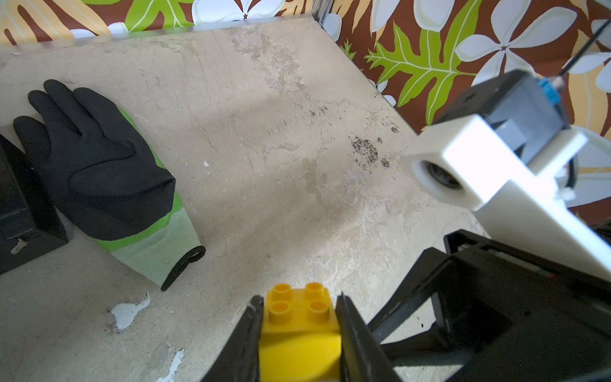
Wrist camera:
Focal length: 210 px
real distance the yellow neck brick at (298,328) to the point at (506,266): 11.1 cm.
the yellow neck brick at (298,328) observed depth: 8.2 cm.
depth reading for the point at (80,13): 29.8 cm.
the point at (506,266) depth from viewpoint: 11.1 cm.
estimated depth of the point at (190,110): 30.7 cm.
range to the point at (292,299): 9.7 cm.
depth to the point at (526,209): 8.5 cm.
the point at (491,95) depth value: 7.7 cm.
